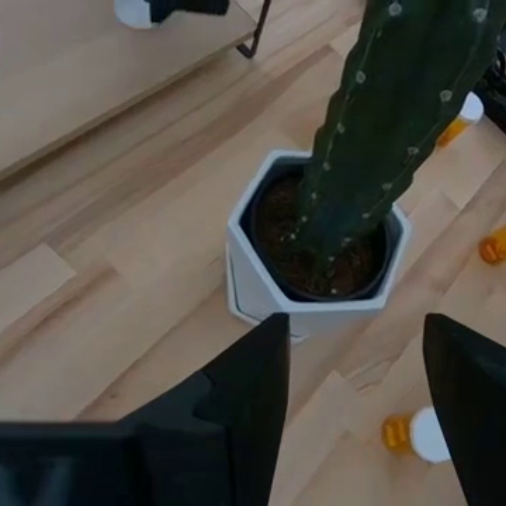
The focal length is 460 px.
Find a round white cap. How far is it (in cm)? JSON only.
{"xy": [427, 442], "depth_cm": 39.5}
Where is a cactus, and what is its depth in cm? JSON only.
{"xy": [422, 55], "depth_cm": 18.4}
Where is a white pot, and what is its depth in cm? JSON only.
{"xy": [315, 315], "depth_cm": 33.6}
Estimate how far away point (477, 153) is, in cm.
62.9
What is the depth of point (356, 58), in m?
0.20
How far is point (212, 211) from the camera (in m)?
0.47
